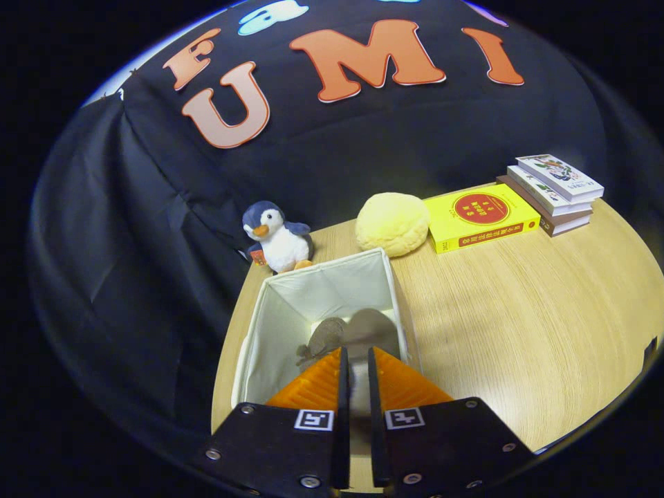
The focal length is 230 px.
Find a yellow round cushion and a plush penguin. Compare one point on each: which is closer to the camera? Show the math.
Yellow round cushion: pixel (392, 223), depth ≈ 43.2 cm
Plush penguin: pixel (277, 238), depth ≈ 52.1 cm
Comparison: 43.2 < 52.1
Closer: yellow round cushion
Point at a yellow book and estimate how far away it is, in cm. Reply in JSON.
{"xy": [481, 218], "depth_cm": 45.1}
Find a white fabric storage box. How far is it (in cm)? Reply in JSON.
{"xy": [280, 325], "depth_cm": 32.9}
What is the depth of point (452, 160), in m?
0.594
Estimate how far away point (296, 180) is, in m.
0.680
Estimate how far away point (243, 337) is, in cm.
49.2
